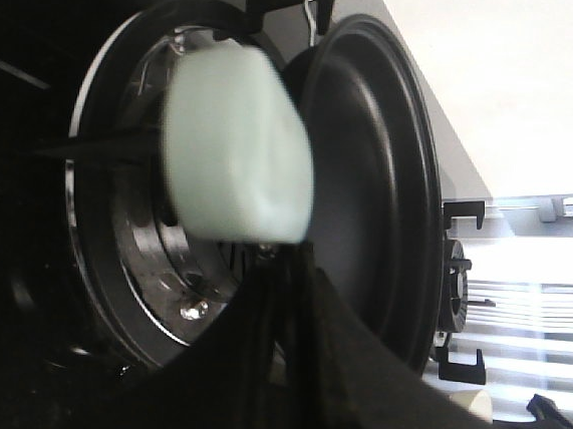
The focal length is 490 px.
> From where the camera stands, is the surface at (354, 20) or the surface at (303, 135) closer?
surface at (303, 135)
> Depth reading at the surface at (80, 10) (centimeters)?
18.4
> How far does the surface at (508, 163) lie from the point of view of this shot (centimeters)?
96.7
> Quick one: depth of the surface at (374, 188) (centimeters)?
27.8
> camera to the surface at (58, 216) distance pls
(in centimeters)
17.5
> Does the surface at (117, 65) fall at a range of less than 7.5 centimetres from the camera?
no
